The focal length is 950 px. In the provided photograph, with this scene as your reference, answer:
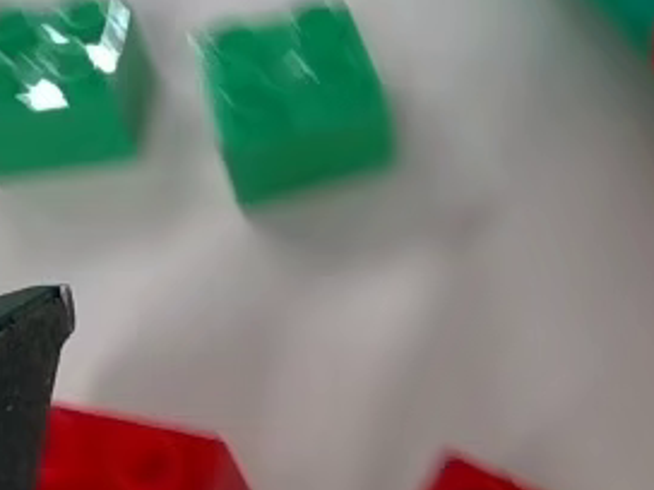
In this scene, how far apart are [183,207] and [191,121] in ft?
0.073

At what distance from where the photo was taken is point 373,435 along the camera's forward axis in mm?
152

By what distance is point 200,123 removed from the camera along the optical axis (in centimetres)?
19.7

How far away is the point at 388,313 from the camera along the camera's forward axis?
0.166m

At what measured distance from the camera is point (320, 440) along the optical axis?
0.153m

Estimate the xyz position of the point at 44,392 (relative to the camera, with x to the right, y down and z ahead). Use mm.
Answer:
(-28, 15, 96)

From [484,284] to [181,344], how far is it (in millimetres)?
54

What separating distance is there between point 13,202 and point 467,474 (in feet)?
0.372

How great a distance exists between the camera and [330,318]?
6.58 inches

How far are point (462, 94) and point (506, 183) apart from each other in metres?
0.024

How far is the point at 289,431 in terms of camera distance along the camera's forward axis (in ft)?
0.507

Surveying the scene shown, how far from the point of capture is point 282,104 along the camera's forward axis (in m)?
0.172

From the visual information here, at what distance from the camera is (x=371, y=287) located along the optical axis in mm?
170

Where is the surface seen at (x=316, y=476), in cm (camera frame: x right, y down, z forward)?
(-0.2, 3.6, 14.9)

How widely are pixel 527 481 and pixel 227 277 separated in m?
0.065

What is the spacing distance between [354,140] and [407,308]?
33mm

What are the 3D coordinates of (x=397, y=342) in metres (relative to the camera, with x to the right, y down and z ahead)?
(0.012, 0.017, 0.162)

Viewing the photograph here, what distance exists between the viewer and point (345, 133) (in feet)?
0.564
